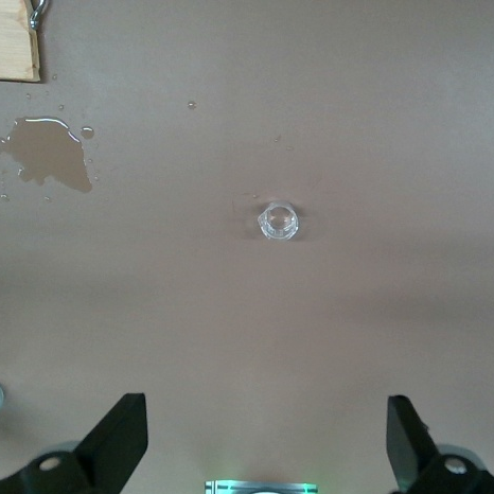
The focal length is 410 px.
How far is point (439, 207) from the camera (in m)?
0.59
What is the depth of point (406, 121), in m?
0.56
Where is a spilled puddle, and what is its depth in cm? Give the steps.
Position in the image: (41, 143)
Opposite edges: (40, 183), (52, 117)
Size in the image = √((52 - 40)² + (183 - 117)²) = 67 px
Real size ≈ 9.2 cm
Distance from the camera = focal length · real size / size in the image = 410 · 9.2 / 67 = 56.3 cm
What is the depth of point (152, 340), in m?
0.64
